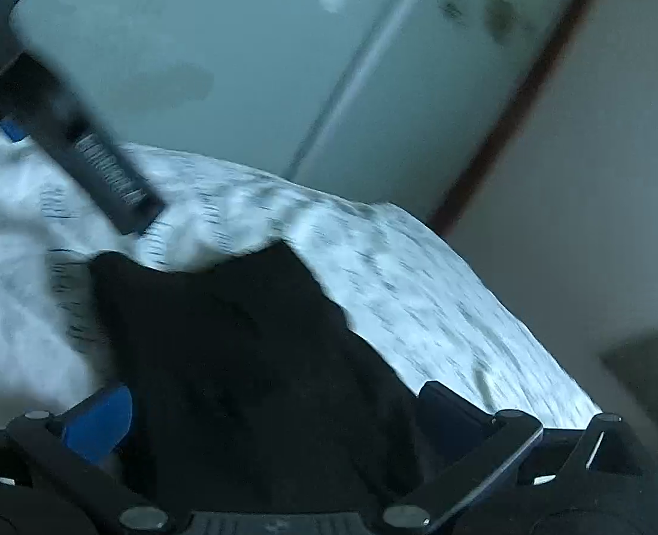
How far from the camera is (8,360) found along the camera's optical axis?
0.142m

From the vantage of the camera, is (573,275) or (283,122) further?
(573,275)

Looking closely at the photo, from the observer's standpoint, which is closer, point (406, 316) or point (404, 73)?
point (406, 316)

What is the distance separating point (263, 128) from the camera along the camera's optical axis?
1000mm

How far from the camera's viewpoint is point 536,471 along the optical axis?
3.31 inches

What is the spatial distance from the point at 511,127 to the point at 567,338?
2.809ft

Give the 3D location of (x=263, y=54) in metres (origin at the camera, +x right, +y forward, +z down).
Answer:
(-0.131, 0.861, -0.455)

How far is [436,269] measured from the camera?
614 mm

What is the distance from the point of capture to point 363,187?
1415mm

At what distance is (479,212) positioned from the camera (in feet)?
5.663

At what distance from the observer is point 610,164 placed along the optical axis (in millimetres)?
1355

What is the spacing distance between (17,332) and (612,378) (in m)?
1.614

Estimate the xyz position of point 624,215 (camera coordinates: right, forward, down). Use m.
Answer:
(1.051, 1.312, -0.196)

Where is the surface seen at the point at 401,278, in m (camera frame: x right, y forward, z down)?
(0.080, 0.482, 0.011)

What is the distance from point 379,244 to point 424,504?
482 millimetres

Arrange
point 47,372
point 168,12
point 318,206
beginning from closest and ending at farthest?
point 47,372
point 318,206
point 168,12

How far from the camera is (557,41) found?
1.463 m

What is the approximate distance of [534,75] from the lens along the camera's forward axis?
155.2 cm

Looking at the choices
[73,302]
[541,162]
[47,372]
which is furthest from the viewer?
[541,162]

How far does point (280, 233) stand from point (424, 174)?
4.248 ft

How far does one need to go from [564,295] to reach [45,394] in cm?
162.0

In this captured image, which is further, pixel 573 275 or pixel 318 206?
pixel 573 275

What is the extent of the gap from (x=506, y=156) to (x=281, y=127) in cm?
104.7
